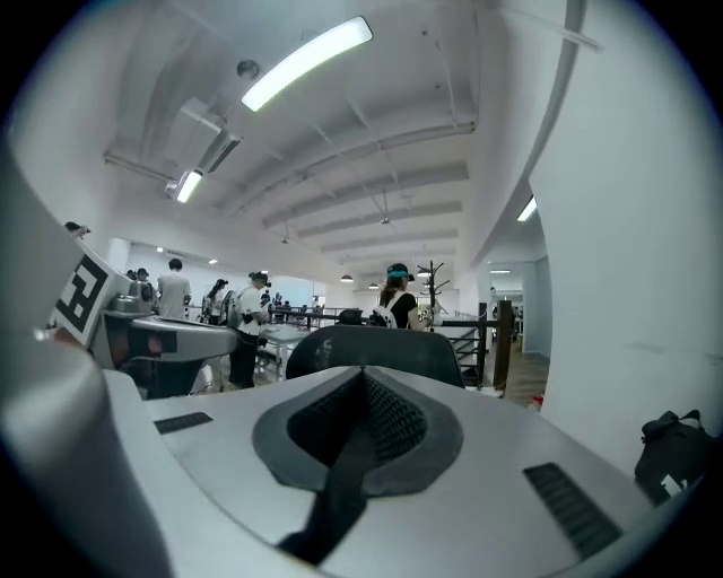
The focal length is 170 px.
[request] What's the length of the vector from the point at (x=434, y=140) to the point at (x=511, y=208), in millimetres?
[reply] roughly 1703 millimetres
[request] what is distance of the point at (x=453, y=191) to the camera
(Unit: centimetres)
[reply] roughly 322.3 centimetres
